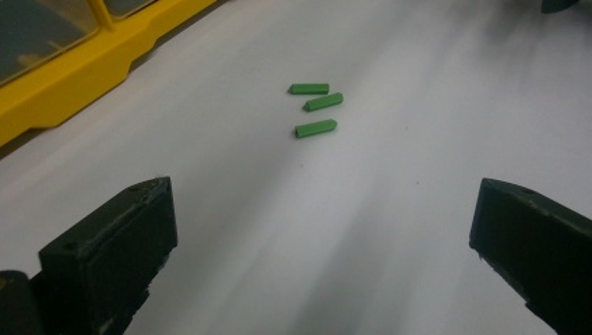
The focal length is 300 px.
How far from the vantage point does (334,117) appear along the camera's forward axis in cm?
19.3

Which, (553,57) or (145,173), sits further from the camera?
(553,57)

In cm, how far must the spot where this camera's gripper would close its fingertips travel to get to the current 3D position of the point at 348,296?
5.8

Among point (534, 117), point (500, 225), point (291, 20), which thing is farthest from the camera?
point (291, 20)

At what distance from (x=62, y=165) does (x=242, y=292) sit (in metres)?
0.116

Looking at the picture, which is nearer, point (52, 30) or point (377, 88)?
point (52, 30)

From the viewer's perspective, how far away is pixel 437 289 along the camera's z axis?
14.3 centimetres

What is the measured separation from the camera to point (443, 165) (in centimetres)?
18.1

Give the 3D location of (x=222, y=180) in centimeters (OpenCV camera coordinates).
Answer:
(-3.9, 0.7, 16.2)

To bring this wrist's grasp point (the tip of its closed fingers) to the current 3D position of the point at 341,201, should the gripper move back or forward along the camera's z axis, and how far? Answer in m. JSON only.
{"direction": "forward", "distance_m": 0.049}

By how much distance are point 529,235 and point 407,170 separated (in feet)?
0.350

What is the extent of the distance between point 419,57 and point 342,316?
197mm

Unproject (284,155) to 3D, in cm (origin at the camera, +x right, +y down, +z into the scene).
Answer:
(-0.7, -0.7, 17.5)

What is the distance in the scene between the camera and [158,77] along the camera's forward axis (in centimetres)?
19.7

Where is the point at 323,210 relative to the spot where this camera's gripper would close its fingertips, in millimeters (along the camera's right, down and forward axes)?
(5, 15, 46)

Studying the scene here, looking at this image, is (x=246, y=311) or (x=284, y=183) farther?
(x=284, y=183)

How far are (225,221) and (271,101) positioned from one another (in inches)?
3.36

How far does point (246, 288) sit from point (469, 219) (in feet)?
0.401

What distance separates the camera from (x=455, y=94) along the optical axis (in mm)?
216

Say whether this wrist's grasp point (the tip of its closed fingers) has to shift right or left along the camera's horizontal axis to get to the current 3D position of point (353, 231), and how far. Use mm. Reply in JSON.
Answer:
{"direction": "right", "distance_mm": 20}

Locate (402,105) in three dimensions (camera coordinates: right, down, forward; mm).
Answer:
(72, -42, 205)

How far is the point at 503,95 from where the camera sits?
0.721ft

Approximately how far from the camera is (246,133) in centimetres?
18.0

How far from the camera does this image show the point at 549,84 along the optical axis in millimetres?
231

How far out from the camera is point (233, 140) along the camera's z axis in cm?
17.7

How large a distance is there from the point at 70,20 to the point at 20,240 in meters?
0.118

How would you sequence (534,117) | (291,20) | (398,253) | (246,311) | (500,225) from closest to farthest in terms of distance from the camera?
(500,225) → (246,311) → (398,253) → (534,117) → (291,20)
